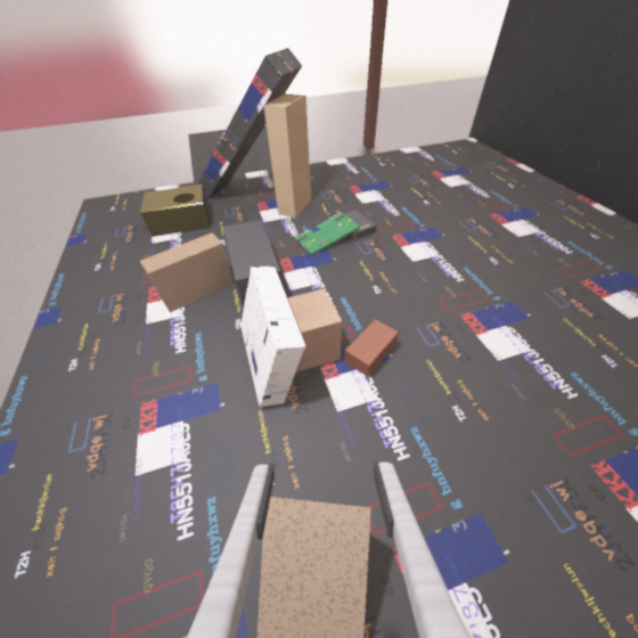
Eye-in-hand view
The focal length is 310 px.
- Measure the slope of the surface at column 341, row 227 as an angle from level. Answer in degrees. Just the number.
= 10
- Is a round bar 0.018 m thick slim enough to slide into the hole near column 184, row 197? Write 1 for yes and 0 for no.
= 1
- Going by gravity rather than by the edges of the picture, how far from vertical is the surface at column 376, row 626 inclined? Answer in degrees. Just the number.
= 90
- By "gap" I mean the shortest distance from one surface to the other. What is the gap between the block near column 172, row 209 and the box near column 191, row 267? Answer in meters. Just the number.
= 0.123
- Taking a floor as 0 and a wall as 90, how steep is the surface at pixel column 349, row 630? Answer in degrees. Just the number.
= 41
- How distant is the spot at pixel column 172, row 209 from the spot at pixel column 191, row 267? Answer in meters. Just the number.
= 0.168
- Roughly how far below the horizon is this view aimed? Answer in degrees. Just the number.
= 48
